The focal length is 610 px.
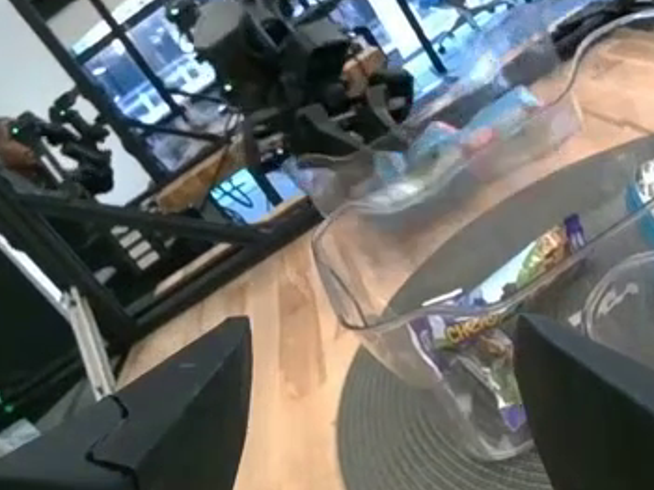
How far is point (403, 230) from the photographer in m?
0.545

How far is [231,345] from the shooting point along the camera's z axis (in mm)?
93

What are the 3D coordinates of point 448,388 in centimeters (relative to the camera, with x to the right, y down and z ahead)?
(6.6, 7.8, 32.9)

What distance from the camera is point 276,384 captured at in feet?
1.619

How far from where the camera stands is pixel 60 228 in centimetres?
75.3

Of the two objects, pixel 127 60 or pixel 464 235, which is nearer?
pixel 464 235

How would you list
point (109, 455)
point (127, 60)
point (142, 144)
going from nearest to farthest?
point (109, 455)
point (142, 144)
point (127, 60)

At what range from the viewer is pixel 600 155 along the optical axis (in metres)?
0.482

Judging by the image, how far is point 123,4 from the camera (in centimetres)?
475.3

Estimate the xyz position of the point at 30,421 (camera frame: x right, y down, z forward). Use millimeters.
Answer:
(-404, 242, 835)

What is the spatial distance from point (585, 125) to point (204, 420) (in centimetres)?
54.2

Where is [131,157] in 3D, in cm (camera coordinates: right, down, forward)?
(-76.7, -34.5, 240.8)

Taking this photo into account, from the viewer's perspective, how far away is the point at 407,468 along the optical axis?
13.04 inches

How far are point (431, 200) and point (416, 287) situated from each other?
0.093 metres

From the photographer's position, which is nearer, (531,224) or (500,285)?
(500,285)

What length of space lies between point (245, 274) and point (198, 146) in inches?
50.03

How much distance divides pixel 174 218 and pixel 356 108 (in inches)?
11.62

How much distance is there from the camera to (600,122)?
1.733ft

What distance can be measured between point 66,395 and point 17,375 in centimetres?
10.9

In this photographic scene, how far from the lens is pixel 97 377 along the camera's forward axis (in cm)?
71.0

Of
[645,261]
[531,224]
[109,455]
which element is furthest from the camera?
[531,224]

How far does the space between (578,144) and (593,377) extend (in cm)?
48.8

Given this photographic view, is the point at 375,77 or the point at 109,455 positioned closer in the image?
the point at 109,455
